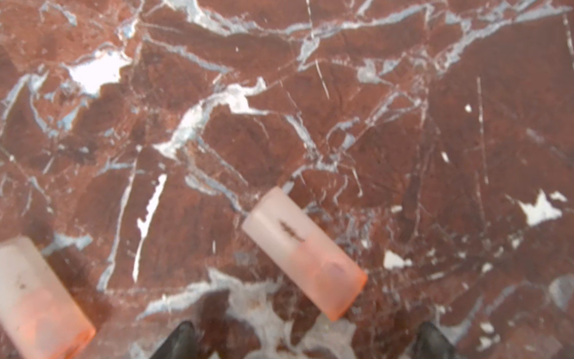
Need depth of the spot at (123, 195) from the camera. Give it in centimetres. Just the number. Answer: 11.2
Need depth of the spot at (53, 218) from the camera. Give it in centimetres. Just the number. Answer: 11.2
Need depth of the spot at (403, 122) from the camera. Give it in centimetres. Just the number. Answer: 11.0
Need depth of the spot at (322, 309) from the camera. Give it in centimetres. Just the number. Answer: 10.3
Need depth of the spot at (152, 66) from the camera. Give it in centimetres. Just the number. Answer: 11.8
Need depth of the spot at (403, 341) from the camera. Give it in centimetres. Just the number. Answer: 10.0
